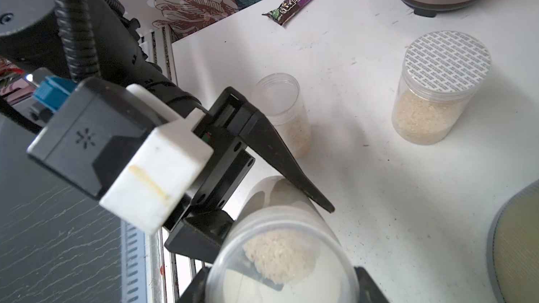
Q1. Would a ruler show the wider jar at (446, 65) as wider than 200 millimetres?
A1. No.

